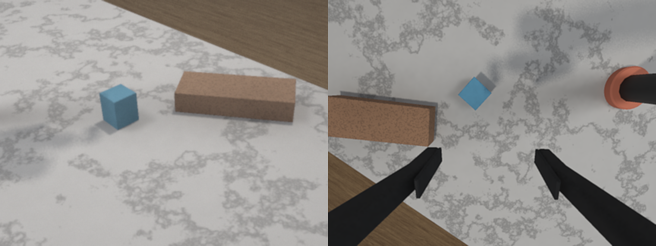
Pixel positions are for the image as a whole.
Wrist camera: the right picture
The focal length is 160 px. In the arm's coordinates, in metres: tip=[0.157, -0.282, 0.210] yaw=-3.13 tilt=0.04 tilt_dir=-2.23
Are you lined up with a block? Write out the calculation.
Block: pixel (474, 93)
Where the gripper would land: (486, 109)
Error right in the image ≈ -0.023 m
Error up in the image ≈ 0.035 m
Image right, in the arm's axes = (cos(yaw), sin(yaw)) = (cos(-3.13), sin(-3.13)) = (-1.000, -0.012)
Image up, in the arm's axes = (-sin(yaw), cos(yaw)) = (0.012, -1.000)
Move = error right × image right + error up × image up = -0.023 × (-1.000, -0.012) + 0.035 × (0.012, -1.000) = (0.023, -0.035) m
Target = tip + move = (0.157, -0.282) + (0.023, -0.035) = (0.180, -0.317) m
Length of the move = √(0.023² + (-0.035)²) = 0.042 m
Lined up (within 0.02 m)? 0.042 ≥ 0.02, so no
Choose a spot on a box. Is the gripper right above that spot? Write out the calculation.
Box: pixel (380, 120)
Where the gripper would land: (486, 109)
Error right in the image ≈ -0.205 m
Error up in the image ≈ -0.022 m
Image right, in the arm's axes = (cos(yaw), sin(yaw)) = (cos(-3.13), sin(-3.13)) = (-1.000, -0.012)
Image up, in the arm's axes = (-sin(yaw), cos(yaw)) = (0.012, -1.000)
Move = error right × image right + error up × image up = -0.205 × (-1.000, -0.012) + (-0.022) × (0.012, -1.000) = (0.205, 0.024) m
Target = tip + move = (0.157, -0.282) + (0.205, 0.024) = (0.362, -0.258) m
Length of the move = √(0.205² + 0.024²) = 0.206 m
Lined up (within 0.02 m)? 0.206 ≥ 0.02, so no
